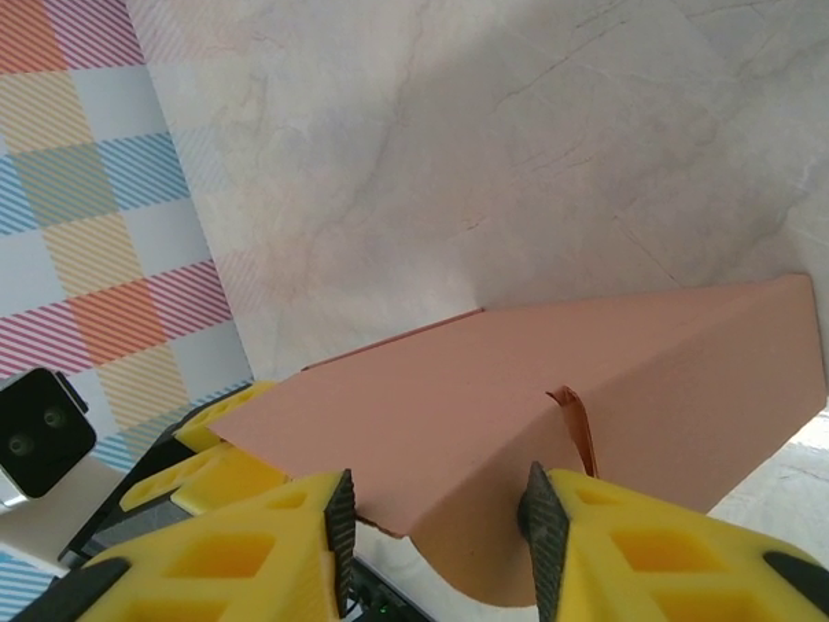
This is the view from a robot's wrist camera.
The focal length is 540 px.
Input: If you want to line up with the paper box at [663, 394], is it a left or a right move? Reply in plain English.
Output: Right, I think.
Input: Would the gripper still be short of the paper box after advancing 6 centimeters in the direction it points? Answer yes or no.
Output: no
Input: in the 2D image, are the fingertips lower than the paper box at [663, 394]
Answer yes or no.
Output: Yes.
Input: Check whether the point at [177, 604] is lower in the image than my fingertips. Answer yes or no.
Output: Yes.
